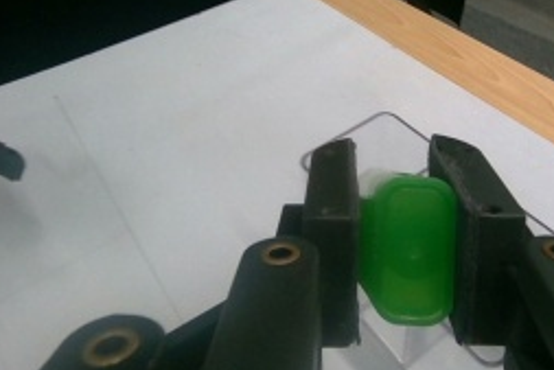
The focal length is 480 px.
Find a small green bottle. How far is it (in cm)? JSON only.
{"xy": [410, 250], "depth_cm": 8.6}
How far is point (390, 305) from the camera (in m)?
0.087
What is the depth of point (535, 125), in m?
0.429
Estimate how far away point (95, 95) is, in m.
0.447
